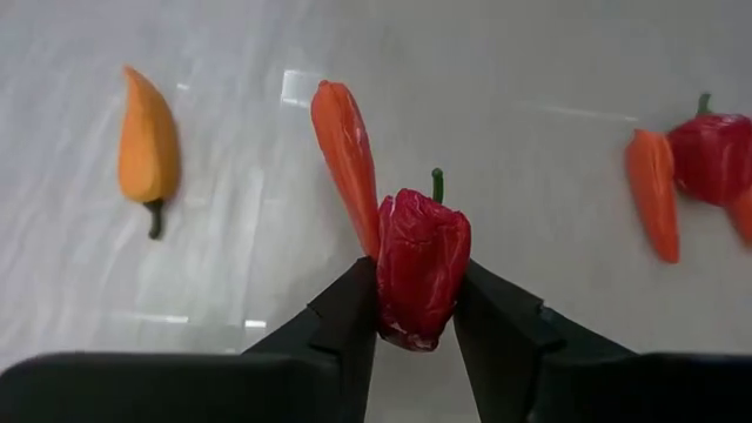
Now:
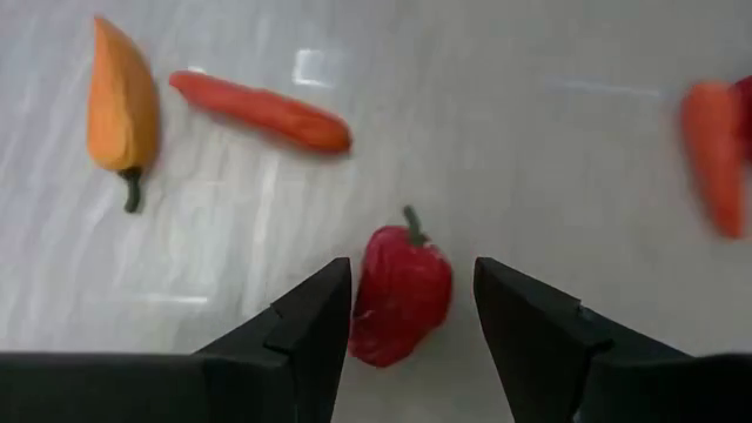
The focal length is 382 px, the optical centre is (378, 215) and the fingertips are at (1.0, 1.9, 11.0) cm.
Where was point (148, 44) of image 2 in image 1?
[168, 88]
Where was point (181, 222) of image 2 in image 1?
[196, 247]
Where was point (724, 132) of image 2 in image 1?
[662, 175]
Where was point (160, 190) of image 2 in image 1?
[179, 218]
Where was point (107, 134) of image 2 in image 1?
[136, 171]
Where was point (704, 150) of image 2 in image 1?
[646, 191]
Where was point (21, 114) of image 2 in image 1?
[57, 151]
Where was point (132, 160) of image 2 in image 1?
[158, 193]
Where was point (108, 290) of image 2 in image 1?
[131, 308]
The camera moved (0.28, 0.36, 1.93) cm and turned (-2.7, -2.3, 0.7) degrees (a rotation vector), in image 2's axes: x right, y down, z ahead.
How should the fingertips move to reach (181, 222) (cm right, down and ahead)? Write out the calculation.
In image 1: (196, 247)
Lens distortion: small
With the camera's turn undone = (196, 247) rotated by (2.7, 2.3, -0.7) degrees = (215, 231)
Shift in x = 215 − 181 = 34 px
Pixels from centre = 215 − 378 = -163 px
Depth = (focal length × move right − pixels from centre × move ahead) ÷ shift = (382 × 0.28 − (-163) × 1.93) ÷ 34 = (106.96 − (-314.59)) ÷ 34 = 421.55 ÷ 34 = 12.4 cm
Right of the camera = (x − centre x) × depth ÷ focal length = (181 − 378) × 12.4 ÷ 382 = -6.4 cm
Down from the camera = (y − centre y) × depth ÷ focal length = (222 − 215) × 12.4 ÷ 382 = 0.2 cm
Offset = (right, down, depth) − fingertips = (-6.4, 0.2, 12.4) − (1.0, 1.9, 11.0) = (-7.4, -1.7, 1.4) cm
Between the fingers? no
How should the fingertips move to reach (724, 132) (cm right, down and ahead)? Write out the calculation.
In image 1: (662, 175)
Lens distortion: small
With the camera's turn undone = (662, 175) rotated by (2.7, 2.3, -0.7) degrees = (688, 151)
Shift in x = 688 − 724 = -36 px
Pixels from centre = 688 − 378 = 310 px
Depth = (focal length × move right − pixels from centre × move ahead) ÷ shift = (382 × 0.28 − 310 × 1.93) ÷ (-36) = (106.96 − 598.3) ÷ (-36) = -491.34 ÷ (-36) = 13.6 cm
Right of the camera ≈ 12.5 cm
Down from the camera ≈ -3.0 cm
Offset = (right, down, depth) − fingertips = (12.5, -3.0, 13.6) − (1.0, 1.9, 11.0) = (11.5, -4.9, 2.6) cm
Between the fingers? no
